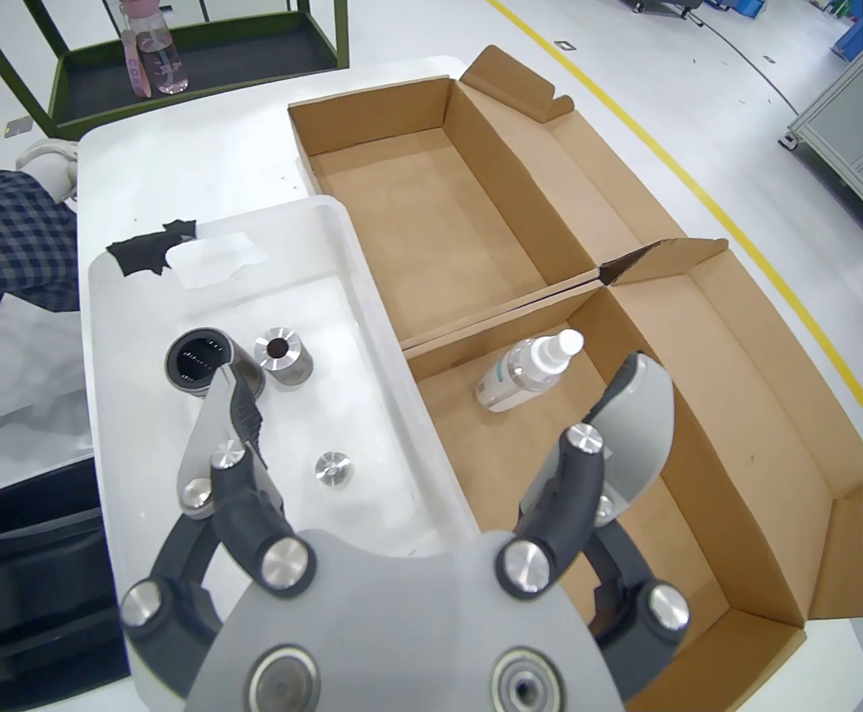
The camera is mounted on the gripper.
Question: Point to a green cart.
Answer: (203, 40)

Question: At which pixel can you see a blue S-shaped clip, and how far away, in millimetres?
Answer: I can't tell, because I don't see any blue S-shaped clip.

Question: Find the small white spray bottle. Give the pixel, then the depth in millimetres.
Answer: (530, 373), 215 mm

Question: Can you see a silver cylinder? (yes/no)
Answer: Yes.

